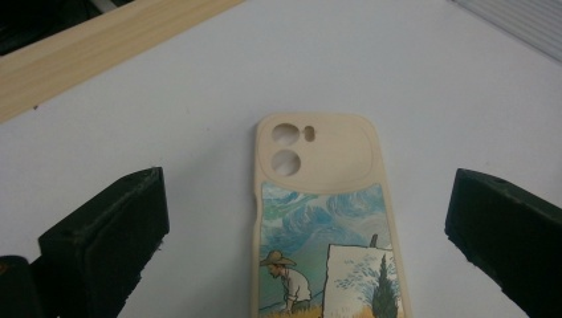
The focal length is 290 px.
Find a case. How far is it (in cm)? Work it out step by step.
Position in the image: (325, 219)
Endpoints: (256, 215), (391, 215)
Span in pixels = 391 - 256 = 135 px
Real span: about 7.7 cm
Depth = focal length * real span / span in pixels = 290 * 7.7 / 135 = 16.5 cm
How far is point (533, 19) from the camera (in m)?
0.28
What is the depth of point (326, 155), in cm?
18.1
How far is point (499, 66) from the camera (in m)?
0.25
